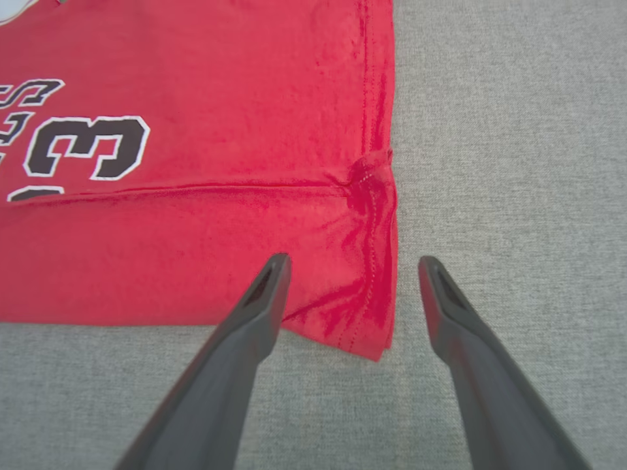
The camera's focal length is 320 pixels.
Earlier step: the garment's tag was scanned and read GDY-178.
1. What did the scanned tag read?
GDY-178
2. So how far away from us is the point at (614, 198) in this picture?
About 137 millimetres.
3. Depth reading at the point at (395, 354)?
Maybe 135 millimetres.
4. Please report the distance between the lens and the point at (307, 302).
Somewhere near 143 millimetres.
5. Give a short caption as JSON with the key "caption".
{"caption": "Gripper above a red jersey on a grey surface"}
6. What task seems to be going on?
Folding or flattening a garment
7. distance camera the hem at (374, 288)
I'd say 138 millimetres.
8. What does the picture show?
Two dark gripper fingers are over a partly folded red garment with black and white lettering, lying on a grey surface.
